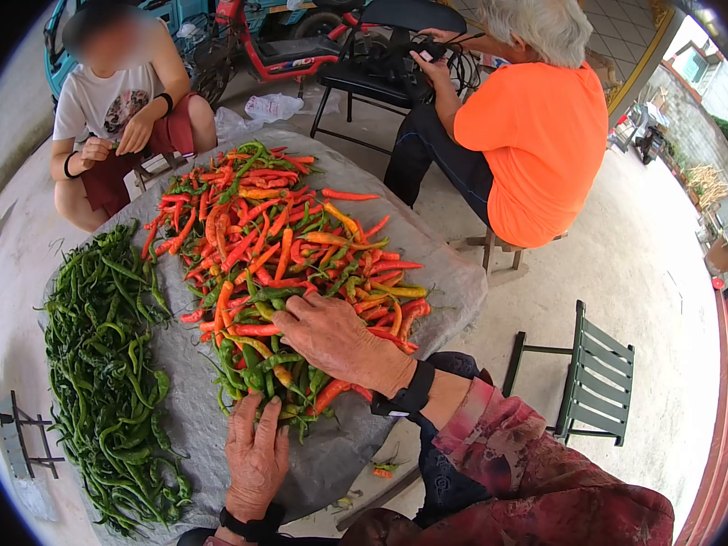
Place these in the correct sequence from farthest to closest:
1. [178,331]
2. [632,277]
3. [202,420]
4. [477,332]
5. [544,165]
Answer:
[632,277], [477,332], [544,165], [178,331], [202,420]

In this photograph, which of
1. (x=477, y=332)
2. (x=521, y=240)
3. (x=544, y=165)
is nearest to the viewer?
(x=544, y=165)

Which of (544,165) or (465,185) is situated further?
(465,185)

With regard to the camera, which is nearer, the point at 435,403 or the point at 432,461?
the point at 435,403

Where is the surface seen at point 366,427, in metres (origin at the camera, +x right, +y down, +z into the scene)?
(0.002, 0.212, 0.342)

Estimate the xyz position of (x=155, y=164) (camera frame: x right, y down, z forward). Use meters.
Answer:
(-1.058, -0.549, 1.041)

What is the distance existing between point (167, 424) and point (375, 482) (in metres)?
0.590

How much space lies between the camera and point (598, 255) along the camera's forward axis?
4.322ft

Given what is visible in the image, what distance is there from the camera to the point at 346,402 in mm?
365

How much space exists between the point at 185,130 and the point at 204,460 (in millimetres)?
814

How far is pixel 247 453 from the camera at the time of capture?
240mm

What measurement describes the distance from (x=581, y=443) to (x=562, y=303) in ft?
2.147

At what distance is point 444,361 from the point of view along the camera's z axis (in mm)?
363

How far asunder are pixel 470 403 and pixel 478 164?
614 millimetres

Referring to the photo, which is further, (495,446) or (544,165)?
(544,165)

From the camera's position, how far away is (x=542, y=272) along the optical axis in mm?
1122

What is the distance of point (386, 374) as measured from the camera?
276mm

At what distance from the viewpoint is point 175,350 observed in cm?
38.2

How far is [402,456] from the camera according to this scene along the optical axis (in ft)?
2.201

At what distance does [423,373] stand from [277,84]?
1842mm

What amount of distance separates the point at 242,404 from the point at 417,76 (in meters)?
1.070

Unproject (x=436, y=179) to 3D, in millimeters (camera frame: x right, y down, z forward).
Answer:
(336, -438, 1232)

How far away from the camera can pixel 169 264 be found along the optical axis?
0.468 metres
